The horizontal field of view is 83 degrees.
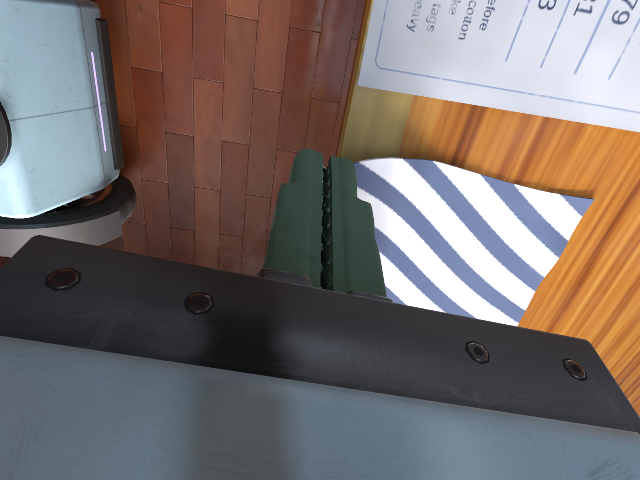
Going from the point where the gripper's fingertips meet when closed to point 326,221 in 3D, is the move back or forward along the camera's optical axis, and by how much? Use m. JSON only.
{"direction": "back", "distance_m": 0.034}

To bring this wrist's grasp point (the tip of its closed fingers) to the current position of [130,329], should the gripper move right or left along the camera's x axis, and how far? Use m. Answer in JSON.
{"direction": "left", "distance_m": 0.028}

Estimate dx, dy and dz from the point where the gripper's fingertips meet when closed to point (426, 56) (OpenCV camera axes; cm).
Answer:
(4.9, -5.8, 1.7)

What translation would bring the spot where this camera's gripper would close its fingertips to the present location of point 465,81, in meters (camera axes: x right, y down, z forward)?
(0.069, -0.049, 0.023)

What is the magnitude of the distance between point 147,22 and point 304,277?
941 millimetres

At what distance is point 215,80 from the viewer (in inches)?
33.81

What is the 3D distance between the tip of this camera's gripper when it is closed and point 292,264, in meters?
0.07

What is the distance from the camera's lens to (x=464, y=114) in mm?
182

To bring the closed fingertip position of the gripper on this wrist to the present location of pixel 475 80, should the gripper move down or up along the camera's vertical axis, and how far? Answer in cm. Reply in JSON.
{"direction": "up", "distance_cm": 4.9}

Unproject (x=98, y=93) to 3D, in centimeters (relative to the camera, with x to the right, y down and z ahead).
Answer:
(-42.8, -28.3, 69.8)

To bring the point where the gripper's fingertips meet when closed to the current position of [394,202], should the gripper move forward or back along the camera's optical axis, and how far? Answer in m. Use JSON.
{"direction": "forward", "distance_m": 0.046}

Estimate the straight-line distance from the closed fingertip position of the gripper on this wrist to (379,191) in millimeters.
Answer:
46

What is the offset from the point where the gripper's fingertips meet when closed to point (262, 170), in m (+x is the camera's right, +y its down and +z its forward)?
(-0.156, -0.161, 0.826)

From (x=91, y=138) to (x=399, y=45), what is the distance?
72.8 centimetres

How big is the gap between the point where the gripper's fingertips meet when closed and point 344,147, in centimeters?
4.6

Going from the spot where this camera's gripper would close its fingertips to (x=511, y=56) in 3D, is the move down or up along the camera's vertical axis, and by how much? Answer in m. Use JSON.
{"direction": "up", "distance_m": 0.058}

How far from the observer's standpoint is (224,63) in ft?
2.76

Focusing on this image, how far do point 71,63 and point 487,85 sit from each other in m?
0.71

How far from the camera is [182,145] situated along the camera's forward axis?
936 millimetres

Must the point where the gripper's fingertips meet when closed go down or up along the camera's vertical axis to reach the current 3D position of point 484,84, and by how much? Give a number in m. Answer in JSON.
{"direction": "up", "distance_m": 0.048}
